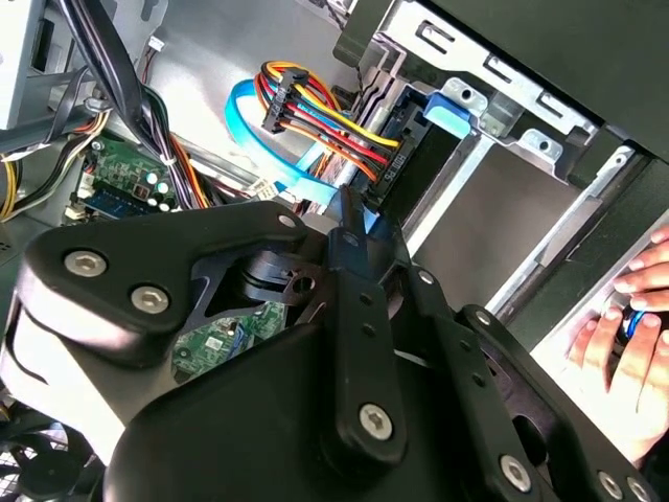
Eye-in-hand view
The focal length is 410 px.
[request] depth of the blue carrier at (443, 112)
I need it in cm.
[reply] Depth: 14 cm.
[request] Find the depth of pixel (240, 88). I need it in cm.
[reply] Around 17 cm.
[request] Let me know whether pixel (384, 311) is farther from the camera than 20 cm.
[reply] No.
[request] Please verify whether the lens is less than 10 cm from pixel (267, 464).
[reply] Yes.
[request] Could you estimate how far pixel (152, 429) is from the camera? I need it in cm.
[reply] About 6 cm from the camera.
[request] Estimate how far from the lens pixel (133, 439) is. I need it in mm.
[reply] 55 mm or so.
